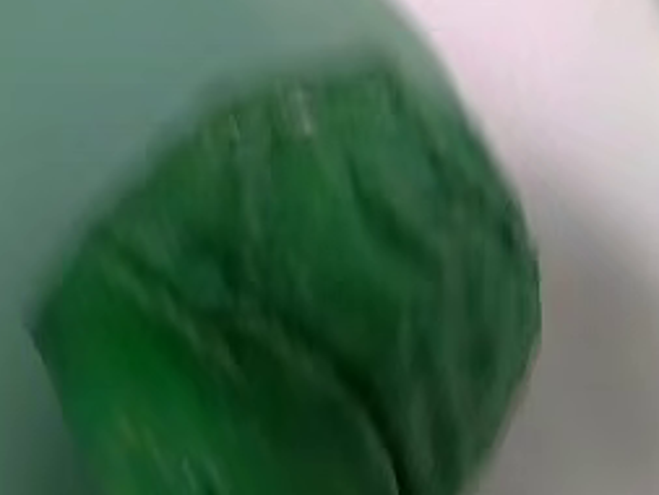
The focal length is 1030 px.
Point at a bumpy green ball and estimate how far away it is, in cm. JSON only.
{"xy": [295, 311], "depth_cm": 9.5}
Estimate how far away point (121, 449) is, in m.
0.101
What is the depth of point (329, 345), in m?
0.094
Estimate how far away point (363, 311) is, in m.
0.095
